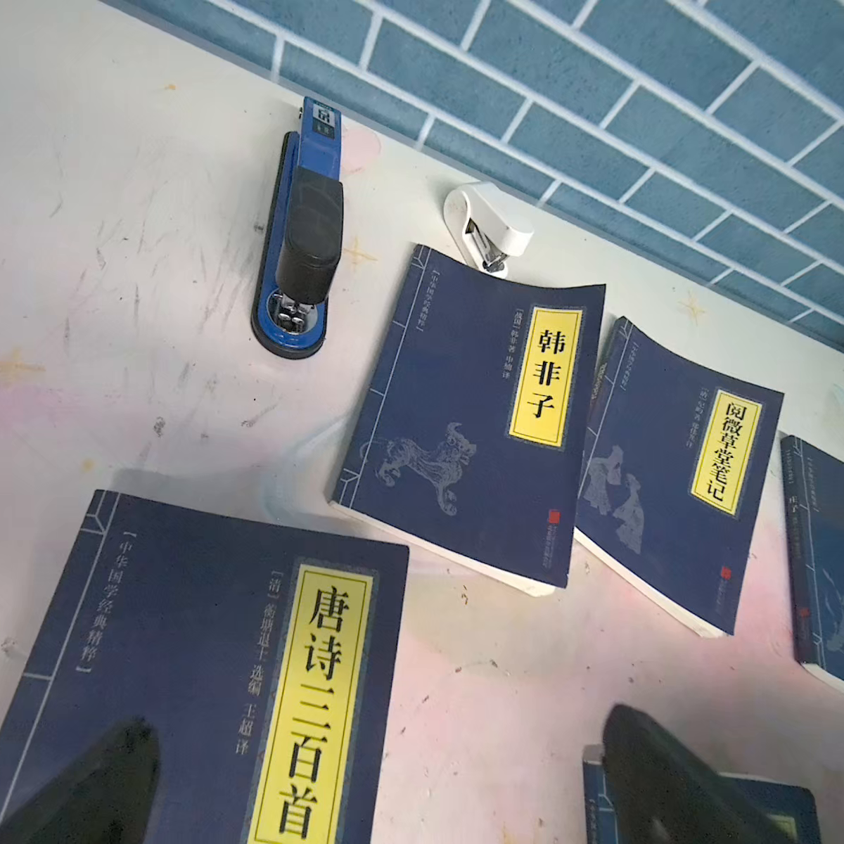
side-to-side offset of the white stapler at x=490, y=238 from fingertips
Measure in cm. 7.4 centimetres to the right
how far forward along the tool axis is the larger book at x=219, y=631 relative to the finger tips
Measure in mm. approx. 71 millimetres
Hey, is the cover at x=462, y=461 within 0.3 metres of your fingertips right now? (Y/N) Y
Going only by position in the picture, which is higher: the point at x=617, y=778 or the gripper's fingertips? the gripper's fingertips
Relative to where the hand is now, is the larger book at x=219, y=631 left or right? left
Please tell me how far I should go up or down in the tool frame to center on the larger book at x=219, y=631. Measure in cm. 5.2 centimetres down
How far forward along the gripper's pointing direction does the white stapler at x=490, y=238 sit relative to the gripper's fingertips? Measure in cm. approx. 27.8 centimetres
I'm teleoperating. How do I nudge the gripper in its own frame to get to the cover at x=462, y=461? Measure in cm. 4.6 centimetres to the right; 3.7 centimetres down; 17.2 centimetres forward
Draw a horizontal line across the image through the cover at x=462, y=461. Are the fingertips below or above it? below
